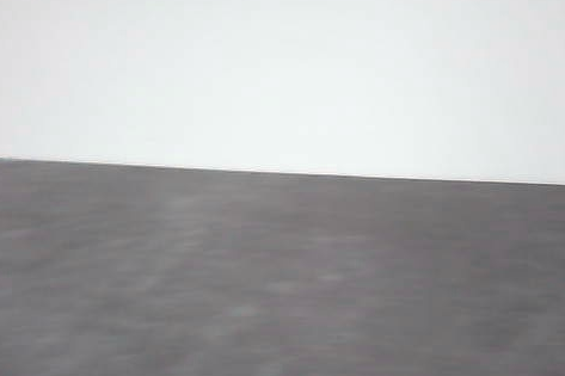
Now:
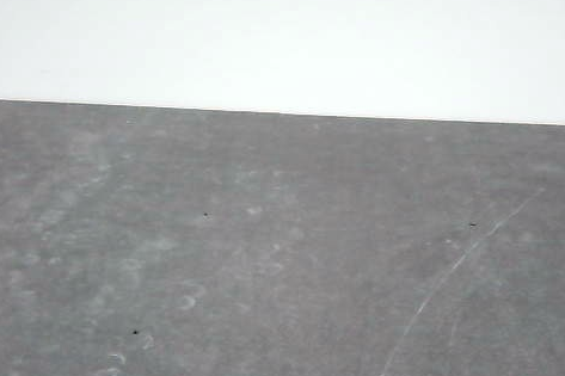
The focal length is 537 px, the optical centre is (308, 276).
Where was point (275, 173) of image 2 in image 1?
[354, 238]
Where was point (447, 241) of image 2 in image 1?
[522, 313]
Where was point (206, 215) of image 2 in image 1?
[291, 280]
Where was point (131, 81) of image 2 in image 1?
[224, 148]
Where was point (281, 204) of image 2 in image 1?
[360, 270]
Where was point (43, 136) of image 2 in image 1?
[148, 201]
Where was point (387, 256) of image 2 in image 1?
[463, 326]
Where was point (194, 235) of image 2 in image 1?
[281, 300]
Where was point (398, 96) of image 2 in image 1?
[472, 160]
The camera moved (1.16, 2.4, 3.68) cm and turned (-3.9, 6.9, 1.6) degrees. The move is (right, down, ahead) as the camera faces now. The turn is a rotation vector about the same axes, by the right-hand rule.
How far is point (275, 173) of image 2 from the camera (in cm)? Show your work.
Same point in image 1: (354, 238)
Lens distortion: small
Corrected for the turn = (354, 238) rotated by (3.9, -6.9, -1.6) degrees = (288, 201)
Disparity in y = 201 - 173 = 28 px
Pixels from centre = 201 - 276 = -75 px
Depth = (focal length * move down - pixels from centre * move ahead) / disparity = (537 * 2.4 - (-75) * 3.68) / 28 = (1288.8 - (-276)) / 28 = 1564.8 / 28 = 55.9 cm
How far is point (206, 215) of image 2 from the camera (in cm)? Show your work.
Same point in image 1: (291, 280)
Lens distortion: small
Corrected for the turn = (291, 280) rotated by (3.9, -6.9, -1.6) degrees = (225, 245)
Disparity in y = 245 - 215 = 30 px
Pixels from centre = 245 - 276 = -31 px
Depth = (focal length * move down - pixels from centre * move ahead) / disparity = (537 * 2.4 - (-31) * 3.68) / 30 = (1288.8 - (-114.08)) / 30 = 1402.88 / 30 = 46.8 cm
